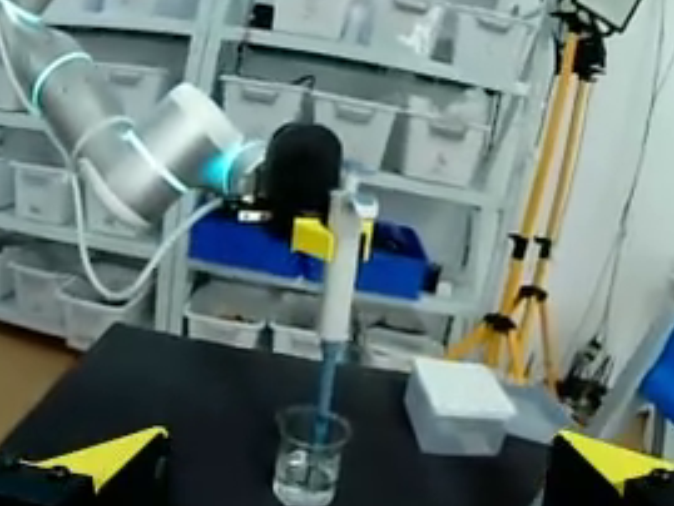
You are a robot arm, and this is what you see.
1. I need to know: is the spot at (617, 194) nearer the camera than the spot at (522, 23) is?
no
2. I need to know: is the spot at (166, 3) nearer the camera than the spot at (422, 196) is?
yes
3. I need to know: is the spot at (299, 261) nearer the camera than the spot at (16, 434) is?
no
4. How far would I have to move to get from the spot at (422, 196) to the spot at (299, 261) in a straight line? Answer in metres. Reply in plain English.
My estimate is 0.78 m.
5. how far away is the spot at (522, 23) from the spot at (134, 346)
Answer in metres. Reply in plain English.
That's roughly 1.65 m.
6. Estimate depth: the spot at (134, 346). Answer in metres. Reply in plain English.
It's roughly 0.70 m from the lens.
